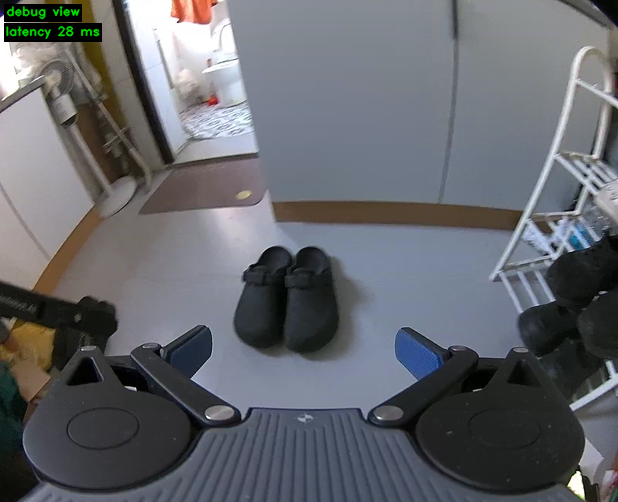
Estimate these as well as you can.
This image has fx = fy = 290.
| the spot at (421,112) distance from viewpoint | 22.4 inches |
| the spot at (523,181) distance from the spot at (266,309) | 30.9 inches |
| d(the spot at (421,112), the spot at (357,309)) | 19.7 inches |
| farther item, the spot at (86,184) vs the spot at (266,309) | the spot at (86,184) |
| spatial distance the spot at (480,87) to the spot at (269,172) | 23.8 inches |
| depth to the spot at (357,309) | 26.2 inches |
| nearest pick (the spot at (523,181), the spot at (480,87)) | the spot at (480,87) |
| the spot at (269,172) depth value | 30.3 inches |
